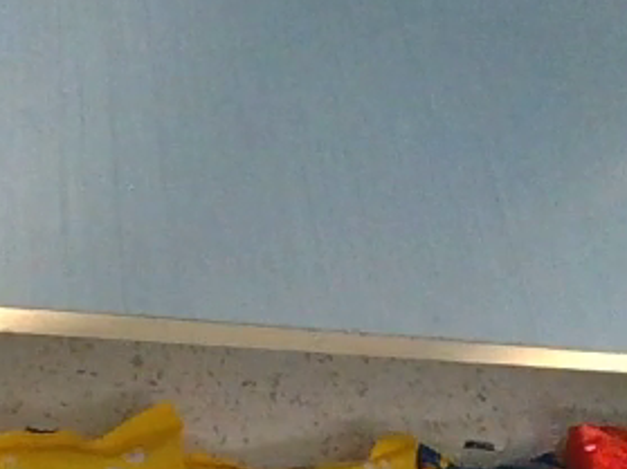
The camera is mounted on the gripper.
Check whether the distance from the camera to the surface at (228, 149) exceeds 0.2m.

yes

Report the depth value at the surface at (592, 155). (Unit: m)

Depth: 0.390m.

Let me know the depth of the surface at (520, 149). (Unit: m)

Somewhere near 0.369m.

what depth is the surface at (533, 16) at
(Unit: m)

The camera is 0.422m from the surface at (533, 16).

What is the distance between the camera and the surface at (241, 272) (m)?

Roughly 0.269m.

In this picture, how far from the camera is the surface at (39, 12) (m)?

Roughly 0.282m from the viewpoint.

